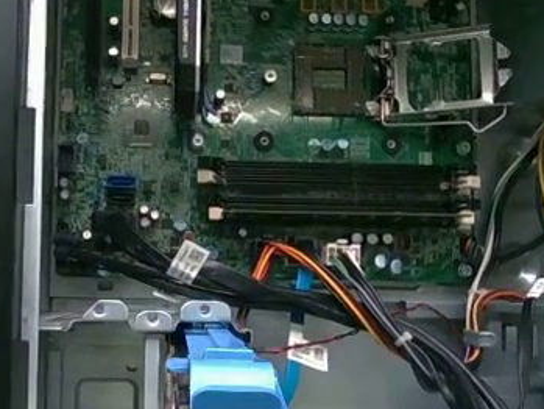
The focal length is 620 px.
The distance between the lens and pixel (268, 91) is 37.1 cm.
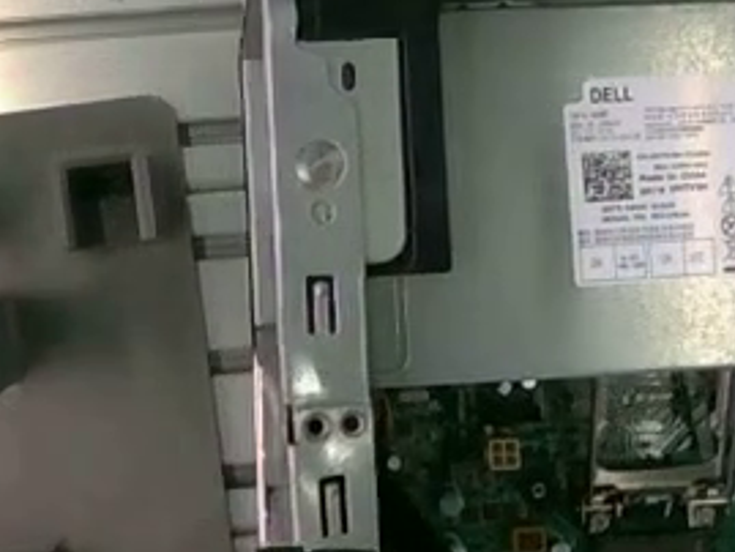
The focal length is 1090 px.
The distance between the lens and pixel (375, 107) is 20.8 cm.
